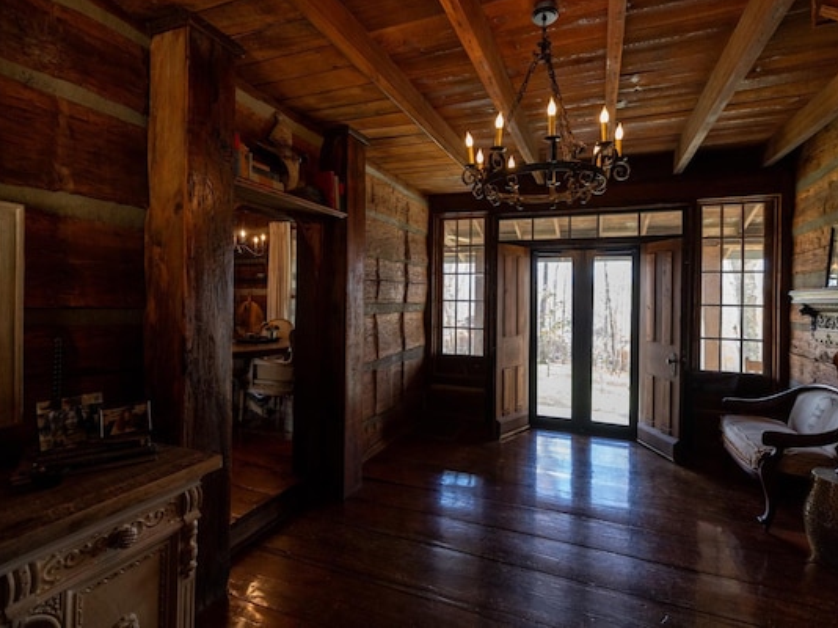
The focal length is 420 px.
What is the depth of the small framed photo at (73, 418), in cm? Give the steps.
Opposite edges: (35, 415), (103, 403)
Real size ≈ 23.0 cm
Apparent size = √((103 - 35)² + (415 - 403)²) = 69 px
Distance from the camera = focal length · real size / apparent size = 420 · 23.0 / 69 = 140.0 cm
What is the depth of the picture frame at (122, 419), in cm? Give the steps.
Opposite edges: (99, 422), (151, 417)
Real size ≈ 18.8 cm
Apparent size = √((151 - 99)² + (422 - 417)²) = 52 px
Distance from the camera = focal length · real size / apparent size = 420 · 18.8 / 52 = 151.8 cm
